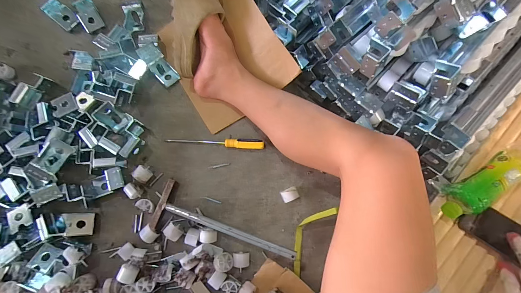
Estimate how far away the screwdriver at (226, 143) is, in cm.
57.2
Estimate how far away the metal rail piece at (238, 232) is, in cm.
50.0
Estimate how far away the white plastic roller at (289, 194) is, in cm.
55.1
